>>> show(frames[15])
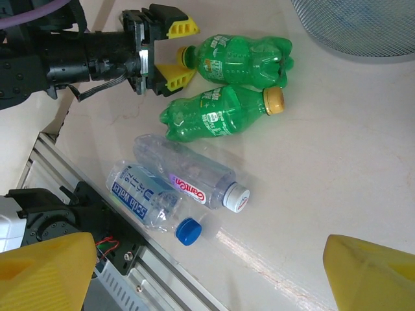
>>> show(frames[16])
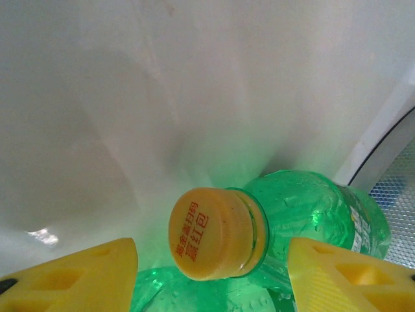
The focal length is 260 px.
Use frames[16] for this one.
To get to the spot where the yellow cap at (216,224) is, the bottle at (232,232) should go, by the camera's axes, 0.2 in left, 0.1 in up and 0.0 in forward.
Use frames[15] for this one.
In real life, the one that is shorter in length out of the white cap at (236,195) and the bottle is the white cap.
